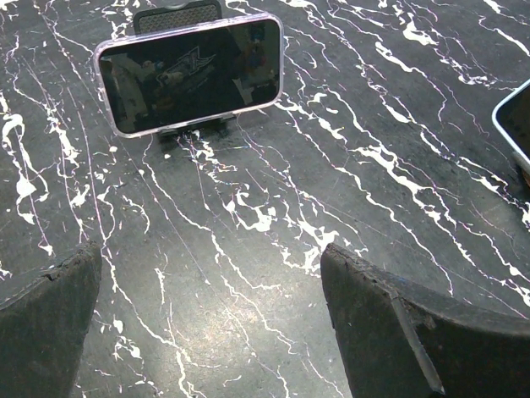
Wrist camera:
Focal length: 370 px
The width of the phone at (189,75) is 0.075 m.
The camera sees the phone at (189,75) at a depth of 0.290 m.
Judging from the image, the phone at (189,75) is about 0.148 m long.
